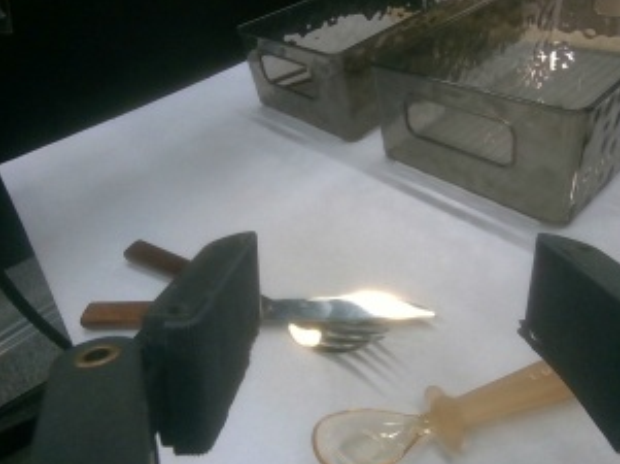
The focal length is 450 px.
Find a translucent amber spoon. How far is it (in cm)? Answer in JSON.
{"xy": [365, 440], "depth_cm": 19.0}
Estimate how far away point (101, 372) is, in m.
0.060
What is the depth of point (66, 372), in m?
0.061
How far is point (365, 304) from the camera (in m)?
0.245
